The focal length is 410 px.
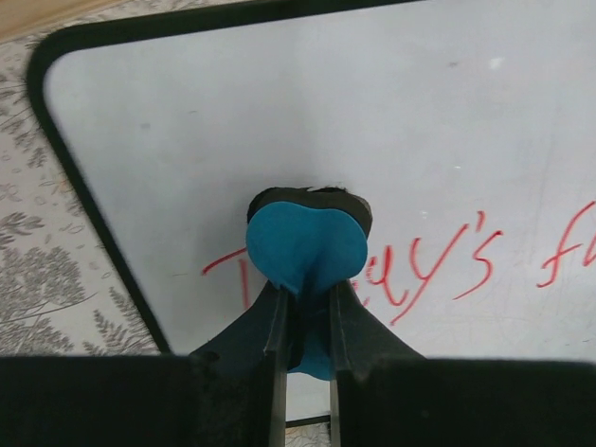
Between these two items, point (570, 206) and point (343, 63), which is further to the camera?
point (570, 206)

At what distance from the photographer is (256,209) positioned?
12.1 centimetres

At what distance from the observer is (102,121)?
0.127 metres

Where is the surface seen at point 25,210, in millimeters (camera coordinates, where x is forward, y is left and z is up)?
(306, 199, 9)

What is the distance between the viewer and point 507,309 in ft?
0.604

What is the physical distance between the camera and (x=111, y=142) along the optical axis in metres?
0.131

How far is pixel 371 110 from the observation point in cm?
12.7

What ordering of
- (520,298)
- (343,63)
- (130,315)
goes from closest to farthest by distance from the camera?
1. (343,63)
2. (520,298)
3. (130,315)

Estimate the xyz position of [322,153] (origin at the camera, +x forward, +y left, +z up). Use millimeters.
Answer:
(135, -8, 23)

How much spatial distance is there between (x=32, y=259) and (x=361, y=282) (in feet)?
0.808

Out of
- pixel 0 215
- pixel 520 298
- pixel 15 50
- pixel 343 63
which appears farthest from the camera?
pixel 15 50

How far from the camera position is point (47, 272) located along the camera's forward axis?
29.0 cm

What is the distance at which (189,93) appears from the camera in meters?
0.123

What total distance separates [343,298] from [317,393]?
0.124 metres

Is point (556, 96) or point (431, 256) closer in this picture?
point (556, 96)

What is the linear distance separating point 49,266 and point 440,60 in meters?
0.287

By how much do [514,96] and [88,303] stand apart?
0.911 feet

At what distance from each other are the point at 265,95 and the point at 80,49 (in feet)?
0.171

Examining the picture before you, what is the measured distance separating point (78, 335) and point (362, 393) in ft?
0.925

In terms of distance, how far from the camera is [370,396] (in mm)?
44

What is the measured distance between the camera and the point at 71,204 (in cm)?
30.5

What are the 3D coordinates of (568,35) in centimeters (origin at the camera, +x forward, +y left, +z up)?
(11.5, -7.9, 5.5)

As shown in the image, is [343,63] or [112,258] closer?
[343,63]
